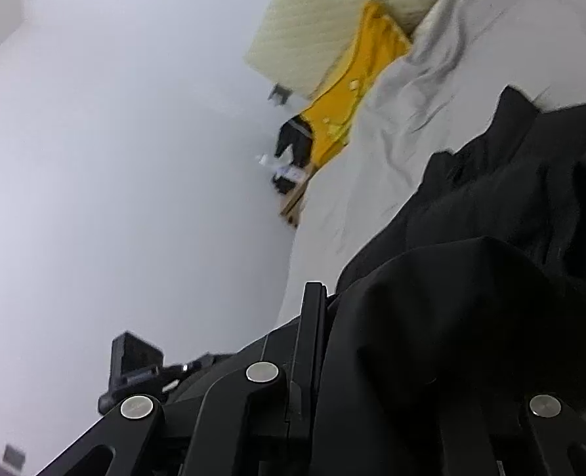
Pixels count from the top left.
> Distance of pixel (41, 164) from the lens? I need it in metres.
1.64 metres
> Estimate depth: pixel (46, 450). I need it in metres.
1.21 metres
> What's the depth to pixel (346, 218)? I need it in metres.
1.03 metres
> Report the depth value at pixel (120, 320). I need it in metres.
1.55 metres
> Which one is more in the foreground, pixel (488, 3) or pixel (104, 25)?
pixel (488, 3)
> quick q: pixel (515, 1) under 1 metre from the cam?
yes
